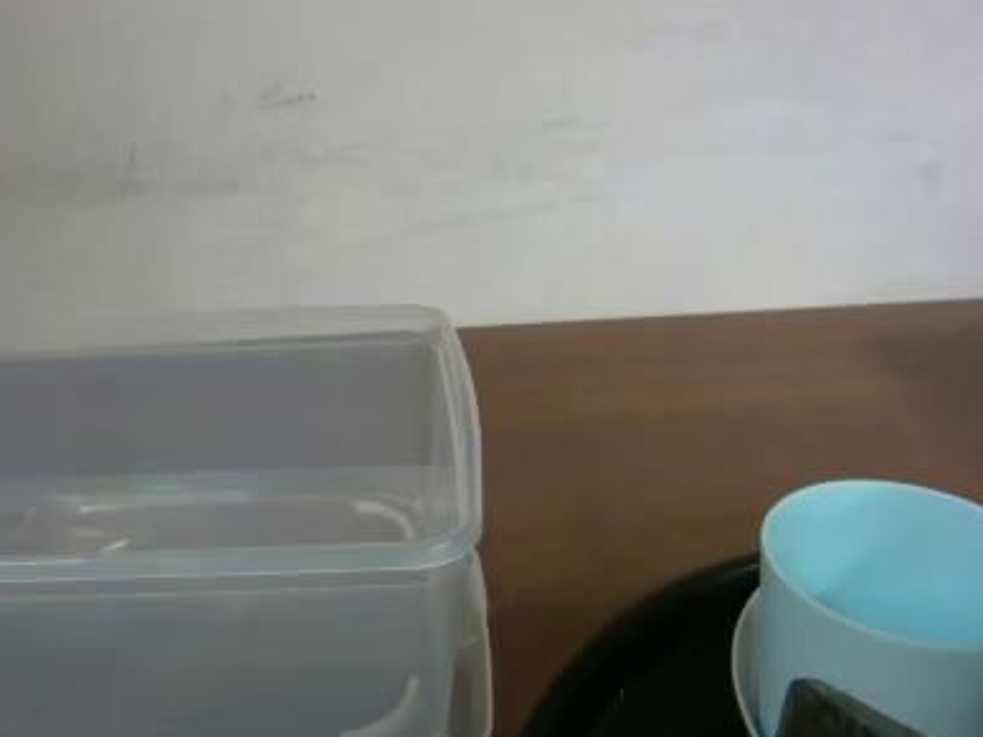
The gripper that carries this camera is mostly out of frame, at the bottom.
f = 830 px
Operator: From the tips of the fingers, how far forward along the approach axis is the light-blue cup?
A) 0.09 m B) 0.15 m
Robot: B) 0.15 m
